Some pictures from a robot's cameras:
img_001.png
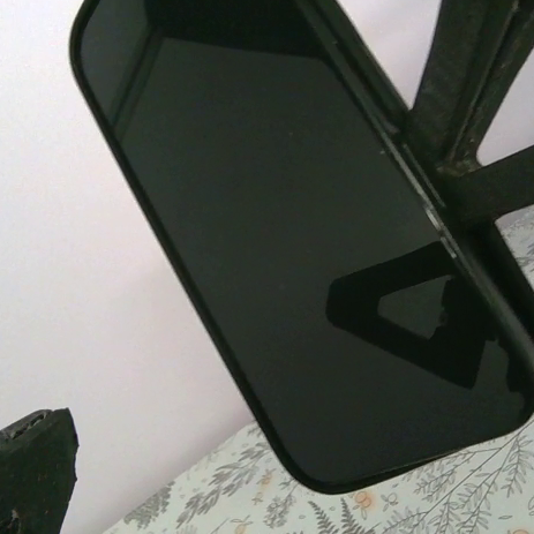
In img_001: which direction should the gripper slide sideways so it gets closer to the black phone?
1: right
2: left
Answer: 1
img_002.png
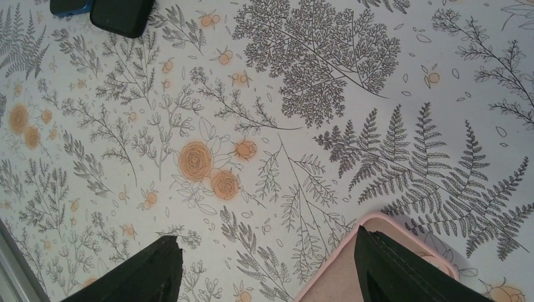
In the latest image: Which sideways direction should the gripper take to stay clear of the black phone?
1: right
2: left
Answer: 1
